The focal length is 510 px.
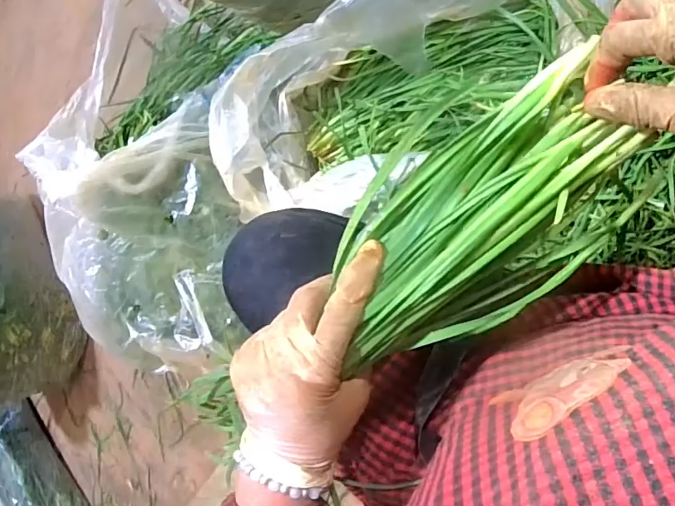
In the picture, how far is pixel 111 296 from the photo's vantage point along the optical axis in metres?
0.659

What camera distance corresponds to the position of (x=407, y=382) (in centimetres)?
41.8

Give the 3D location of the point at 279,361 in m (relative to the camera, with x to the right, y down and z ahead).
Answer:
(-0.036, 0.063, 0.300)

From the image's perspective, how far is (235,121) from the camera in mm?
690

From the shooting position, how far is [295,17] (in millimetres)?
811

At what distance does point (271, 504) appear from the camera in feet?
1.014

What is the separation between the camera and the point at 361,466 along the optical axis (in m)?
0.425

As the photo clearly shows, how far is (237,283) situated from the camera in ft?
1.503

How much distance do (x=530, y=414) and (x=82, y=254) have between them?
0.614 meters

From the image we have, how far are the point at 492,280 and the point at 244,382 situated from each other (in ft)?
0.559

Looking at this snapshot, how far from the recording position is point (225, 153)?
0.695 m

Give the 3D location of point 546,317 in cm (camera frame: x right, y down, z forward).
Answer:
(16.2, 5.0, 37.1)

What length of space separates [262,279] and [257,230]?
54 mm

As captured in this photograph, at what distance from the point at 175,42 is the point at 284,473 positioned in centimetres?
99.2

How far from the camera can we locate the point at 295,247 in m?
0.460

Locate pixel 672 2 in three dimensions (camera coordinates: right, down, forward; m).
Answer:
(0.159, -0.138, 0.199)

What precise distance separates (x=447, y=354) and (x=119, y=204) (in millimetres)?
556
